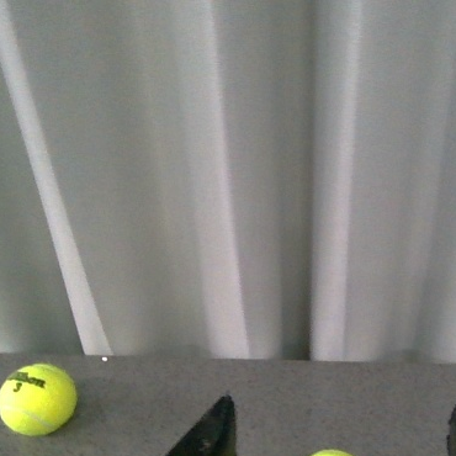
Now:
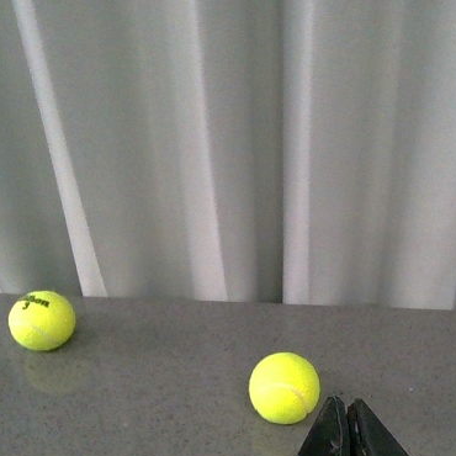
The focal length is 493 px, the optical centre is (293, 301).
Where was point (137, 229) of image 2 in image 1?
[145, 281]
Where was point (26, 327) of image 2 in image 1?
[19, 413]
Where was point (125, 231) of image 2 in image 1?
[130, 283]
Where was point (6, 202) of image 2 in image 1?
out of view
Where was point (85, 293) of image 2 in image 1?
[87, 351]
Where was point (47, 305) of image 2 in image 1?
[42, 385]
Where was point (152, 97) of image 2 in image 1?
[160, 135]
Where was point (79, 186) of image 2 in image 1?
[76, 239]
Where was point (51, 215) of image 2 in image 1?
[44, 265]
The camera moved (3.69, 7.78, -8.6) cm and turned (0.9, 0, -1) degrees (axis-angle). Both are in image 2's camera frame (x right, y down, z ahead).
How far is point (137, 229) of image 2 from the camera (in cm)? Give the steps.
Match in image 1: (145, 281)
Lens distortion: small
Corrected for the turn = (145, 281) rotated by (-0.9, 0, 1) degrees = (145, 286)
Shift in y = 286 − 229 = 57 px
Pixels from centre = 286 − 301 = -15 px
Depth = (focal length × move down − pixels from centre × move ahead) ÷ shift = (493 × 7.78 − (-15) × (-8.6)) ÷ 57 = (3835.54 − 129) ÷ 57 = 3706.54 ÷ 57 = 65.0 cm
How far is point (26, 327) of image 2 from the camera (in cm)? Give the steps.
Match in image 1: (19, 413)
Lens distortion: small
Corrected for the turn = (19, 413) rotated by (-0.9, 0, 1) degrees = (16, 416)
Shift in y = 416 − 327 = 89 px
Pixels from centre = 416 − 301 = 115 px
Depth = (focal length × move down − pixels from centre × move ahead) ÷ shift = (493 × 7.78 − 115 × (-8.6)) ÷ 89 = (3835.54 − (-989)) ÷ 89 = 4824.54 ÷ 89 = 54.2 cm
